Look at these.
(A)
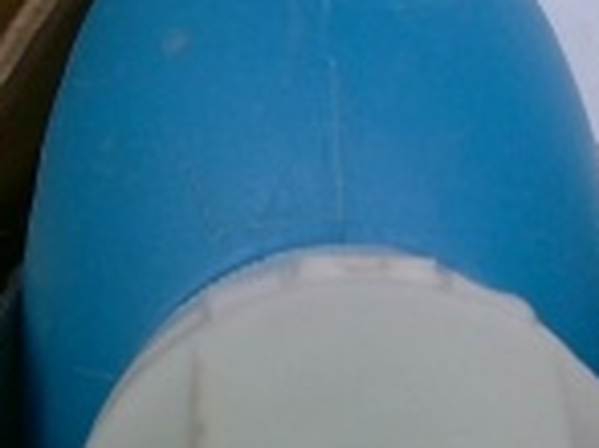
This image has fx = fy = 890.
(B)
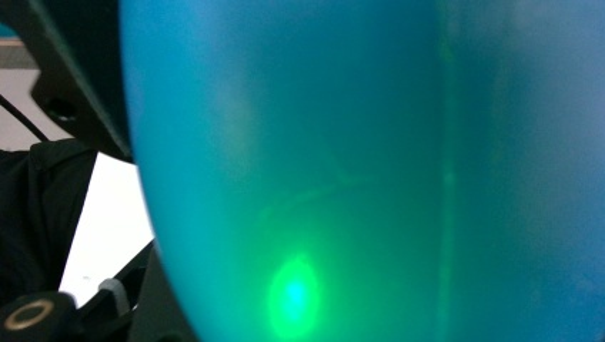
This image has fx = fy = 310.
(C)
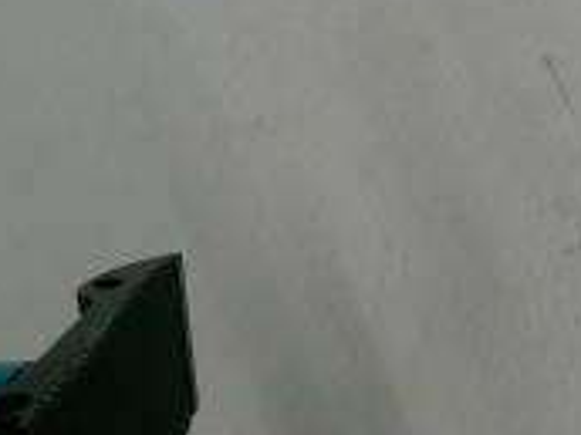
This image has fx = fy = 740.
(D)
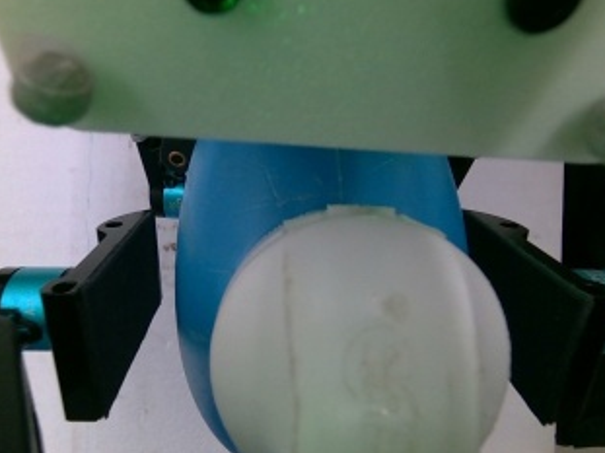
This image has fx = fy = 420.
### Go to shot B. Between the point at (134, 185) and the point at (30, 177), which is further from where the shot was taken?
That's the point at (30, 177).

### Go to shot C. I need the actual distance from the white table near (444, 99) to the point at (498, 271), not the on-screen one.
Best guess: 4.3 cm.

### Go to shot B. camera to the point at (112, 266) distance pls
The point at (112, 266) sits about 20.8 cm away.

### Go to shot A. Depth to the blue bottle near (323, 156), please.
7.7 cm.

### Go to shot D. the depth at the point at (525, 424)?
27.7 cm or so.

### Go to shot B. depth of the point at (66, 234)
I'd estimate 31.8 cm.

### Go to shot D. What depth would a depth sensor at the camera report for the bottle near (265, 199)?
Looks like 6.8 cm.

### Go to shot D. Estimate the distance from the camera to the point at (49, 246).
The camera is 25.5 cm from the point at (49, 246).

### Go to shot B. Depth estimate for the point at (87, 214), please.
That's 22.4 cm.

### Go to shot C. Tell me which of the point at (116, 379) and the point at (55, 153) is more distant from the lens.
The point at (55, 153) lies farther out.

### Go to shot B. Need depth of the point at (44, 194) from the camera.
The camera is 32.5 cm from the point at (44, 194).

